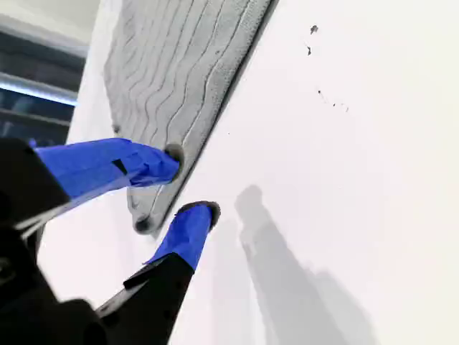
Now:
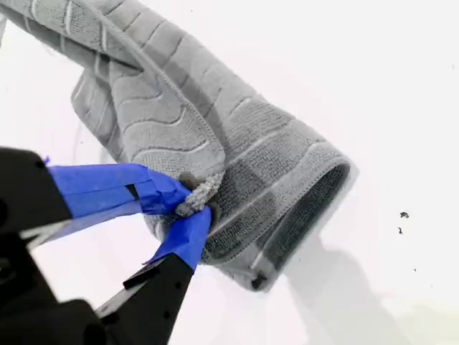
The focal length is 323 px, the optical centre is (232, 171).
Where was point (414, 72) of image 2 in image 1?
out of view
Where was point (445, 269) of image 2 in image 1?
[340, 48]
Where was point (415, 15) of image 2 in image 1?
out of view
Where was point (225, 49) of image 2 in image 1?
out of view
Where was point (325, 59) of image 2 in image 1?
out of view
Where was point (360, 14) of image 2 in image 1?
out of view
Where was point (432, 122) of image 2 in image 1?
out of view
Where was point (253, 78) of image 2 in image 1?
out of view
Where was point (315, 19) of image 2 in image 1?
out of view
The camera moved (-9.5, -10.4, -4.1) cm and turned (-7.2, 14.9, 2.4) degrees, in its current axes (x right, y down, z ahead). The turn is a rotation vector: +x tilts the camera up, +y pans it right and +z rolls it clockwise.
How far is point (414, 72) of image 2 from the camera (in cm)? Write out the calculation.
In image 1: out of view, so can't triangulate
Depth by eye ≈ 16.5 cm
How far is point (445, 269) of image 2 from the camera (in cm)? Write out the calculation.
In image 1: (340, 48)
Lens distortion: small
With the camera's turn undone = (340, 48) rotated by (7.2, -14.9, -2.4) degrees = (250, 4)
Parallax in y = 4 − 269 = -265 px
Pixels from centre = 4 − 171 = -167 px
Depth = (focal length × move down − pixels from centre × move ahead) ÷ parallax = (323 × (-10.4) − (-167) × (-4.1)) ÷ (-265) = (-3359.2 − 684.7) ÷ (-265) = -4043.9 ÷ (-265) = 15.3 cm
